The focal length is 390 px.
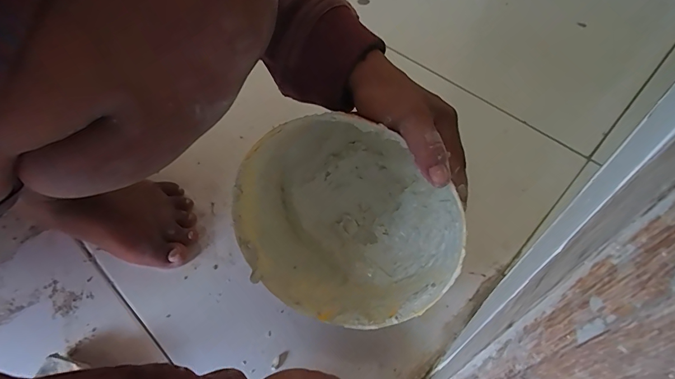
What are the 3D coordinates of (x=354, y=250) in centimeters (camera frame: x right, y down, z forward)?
(1.6, 6.0, 38.8)

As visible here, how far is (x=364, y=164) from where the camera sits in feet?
1.195

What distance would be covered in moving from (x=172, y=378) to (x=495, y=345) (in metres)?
0.198

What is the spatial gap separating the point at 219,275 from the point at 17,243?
0.227 meters

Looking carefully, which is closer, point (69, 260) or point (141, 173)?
point (141, 173)

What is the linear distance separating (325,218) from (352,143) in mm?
83

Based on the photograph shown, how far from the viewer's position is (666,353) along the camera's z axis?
7.0cm

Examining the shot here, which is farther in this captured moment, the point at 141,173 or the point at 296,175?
the point at 296,175

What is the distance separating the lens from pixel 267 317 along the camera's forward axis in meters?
0.380

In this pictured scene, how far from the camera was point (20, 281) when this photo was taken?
400mm

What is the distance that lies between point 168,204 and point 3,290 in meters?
0.176

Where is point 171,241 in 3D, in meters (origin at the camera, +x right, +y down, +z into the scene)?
(-0.176, 0.055, 0.415)

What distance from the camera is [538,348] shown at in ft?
0.347

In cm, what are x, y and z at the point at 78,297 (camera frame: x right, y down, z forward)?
(-25.9, 10.8, 39.0)

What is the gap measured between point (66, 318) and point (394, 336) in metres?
0.318

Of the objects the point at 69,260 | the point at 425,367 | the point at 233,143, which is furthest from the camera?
the point at 233,143

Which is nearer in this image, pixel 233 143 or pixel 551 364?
pixel 551 364

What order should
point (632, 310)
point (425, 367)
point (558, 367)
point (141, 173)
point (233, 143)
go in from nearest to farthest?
point (632, 310) < point (558, 367) < point (141, 173) < point (425, 367) < point (233, 143)

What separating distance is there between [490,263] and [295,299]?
217mm

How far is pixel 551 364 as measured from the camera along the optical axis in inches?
3.95

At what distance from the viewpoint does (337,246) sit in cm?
39.1

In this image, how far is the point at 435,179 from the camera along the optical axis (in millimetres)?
262

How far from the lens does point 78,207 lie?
1.263ft
